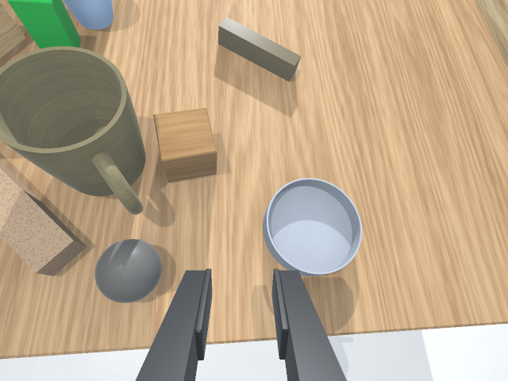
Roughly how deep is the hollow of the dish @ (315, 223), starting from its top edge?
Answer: Approximately 0.015 meters
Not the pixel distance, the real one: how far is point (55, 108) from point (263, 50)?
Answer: Approximately 0.194 meters
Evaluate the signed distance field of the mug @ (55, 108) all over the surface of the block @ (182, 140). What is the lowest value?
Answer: Approximately 0.012 meters
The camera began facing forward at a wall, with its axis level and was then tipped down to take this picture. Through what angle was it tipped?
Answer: Approximately 67°
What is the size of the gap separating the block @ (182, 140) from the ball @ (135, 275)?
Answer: Approximately 0.056 meters
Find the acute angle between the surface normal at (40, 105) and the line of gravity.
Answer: Approximately 87°
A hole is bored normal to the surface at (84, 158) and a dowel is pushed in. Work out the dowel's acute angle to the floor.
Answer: Approximately 2°
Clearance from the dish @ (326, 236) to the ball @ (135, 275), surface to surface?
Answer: Approximately 0.082 meters
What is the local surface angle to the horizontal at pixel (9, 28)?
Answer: Approximately 90°
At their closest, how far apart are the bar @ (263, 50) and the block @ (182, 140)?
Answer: Approximately 0.105 meters
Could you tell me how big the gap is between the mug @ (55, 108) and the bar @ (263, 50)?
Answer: Approximately 0.138 meters
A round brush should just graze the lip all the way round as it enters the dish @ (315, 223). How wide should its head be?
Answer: Approximately 0.077 meters
